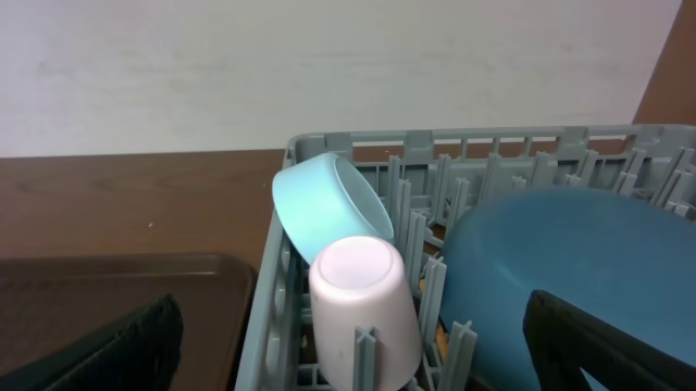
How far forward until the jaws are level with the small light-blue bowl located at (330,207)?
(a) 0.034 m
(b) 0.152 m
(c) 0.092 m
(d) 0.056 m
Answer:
b
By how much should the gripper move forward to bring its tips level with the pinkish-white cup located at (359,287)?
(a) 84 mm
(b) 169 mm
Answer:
a
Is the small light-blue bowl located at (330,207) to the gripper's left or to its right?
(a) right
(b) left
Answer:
b
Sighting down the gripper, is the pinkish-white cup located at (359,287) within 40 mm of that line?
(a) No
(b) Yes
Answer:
a
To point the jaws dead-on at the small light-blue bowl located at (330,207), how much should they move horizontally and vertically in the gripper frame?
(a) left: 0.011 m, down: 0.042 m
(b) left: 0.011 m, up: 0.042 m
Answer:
a
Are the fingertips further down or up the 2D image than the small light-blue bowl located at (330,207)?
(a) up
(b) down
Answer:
b
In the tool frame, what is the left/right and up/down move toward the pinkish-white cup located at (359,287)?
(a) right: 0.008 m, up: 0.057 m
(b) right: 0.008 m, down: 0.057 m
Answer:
b
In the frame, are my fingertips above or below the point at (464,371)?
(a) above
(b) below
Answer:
a
